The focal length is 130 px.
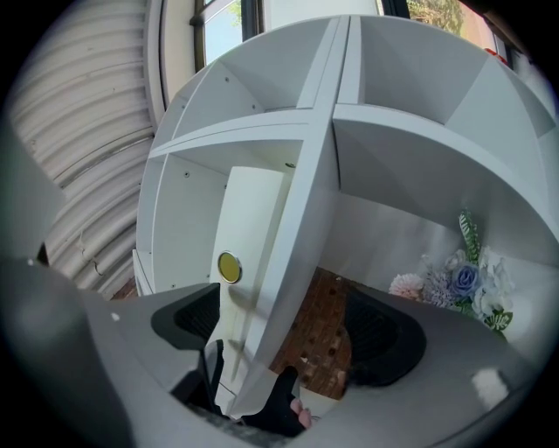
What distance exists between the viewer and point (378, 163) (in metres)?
0.106

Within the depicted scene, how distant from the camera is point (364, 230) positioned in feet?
1.780

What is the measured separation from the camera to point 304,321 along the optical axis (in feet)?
1.880

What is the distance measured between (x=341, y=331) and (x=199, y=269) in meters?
0.697

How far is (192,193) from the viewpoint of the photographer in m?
0.289

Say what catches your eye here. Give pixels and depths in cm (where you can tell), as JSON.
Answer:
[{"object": "cream board", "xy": [248, 235], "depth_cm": 10.0}, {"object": "shelf plank", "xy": [297, 262]}]

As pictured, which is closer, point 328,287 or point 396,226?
point 396,226

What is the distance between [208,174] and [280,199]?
12.18 inches

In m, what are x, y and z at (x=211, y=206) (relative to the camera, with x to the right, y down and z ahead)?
(-0.202, -0.047, 0.352)

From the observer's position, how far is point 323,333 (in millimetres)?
516

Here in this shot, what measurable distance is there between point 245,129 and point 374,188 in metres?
0.194

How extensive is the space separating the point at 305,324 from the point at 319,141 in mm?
748

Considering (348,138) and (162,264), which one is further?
(162,264)

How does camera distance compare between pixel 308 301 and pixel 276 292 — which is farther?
pixel 308 301

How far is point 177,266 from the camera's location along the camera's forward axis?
0.298 metres

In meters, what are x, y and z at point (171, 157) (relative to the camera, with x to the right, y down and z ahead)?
(-0.238, -0.141, 0.217)

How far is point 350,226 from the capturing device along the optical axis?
22.47 inches

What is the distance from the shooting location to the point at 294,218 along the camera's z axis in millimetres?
87
